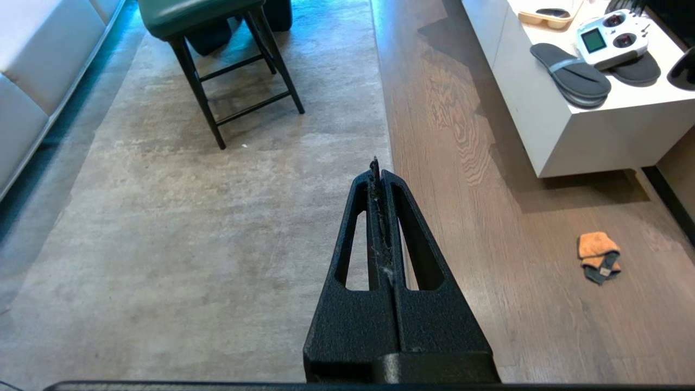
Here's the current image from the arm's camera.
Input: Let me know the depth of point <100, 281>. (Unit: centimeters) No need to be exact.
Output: It's roughly 130 centimeters from the lens.
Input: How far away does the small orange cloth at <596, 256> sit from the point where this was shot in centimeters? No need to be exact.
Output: Roughly 110 centimeters from the viewpoint.
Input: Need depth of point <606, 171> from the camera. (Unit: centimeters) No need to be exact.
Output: 117 centimeters.
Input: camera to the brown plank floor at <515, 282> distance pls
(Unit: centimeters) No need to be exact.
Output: It's about 112 centimeters away.
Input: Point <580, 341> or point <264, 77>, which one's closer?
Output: Looks like point <580, 341>.
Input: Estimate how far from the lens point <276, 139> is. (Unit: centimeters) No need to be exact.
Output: Around 158 centimeters.
